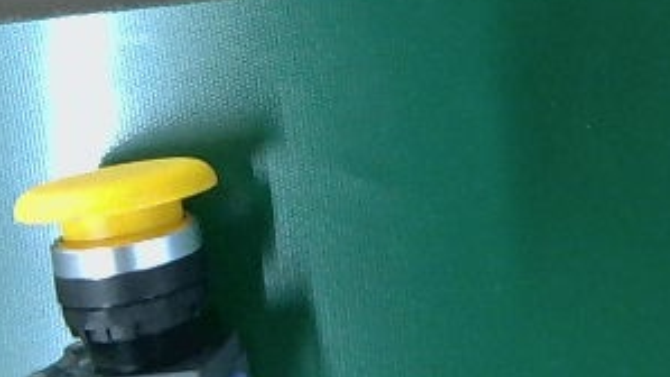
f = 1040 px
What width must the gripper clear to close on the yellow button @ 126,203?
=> 1.7 cm or so.
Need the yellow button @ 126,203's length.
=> I'd put the yellow button @ 126,203 at 3.9 cm.
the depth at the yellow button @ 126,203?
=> Depth: 21.4 cm.
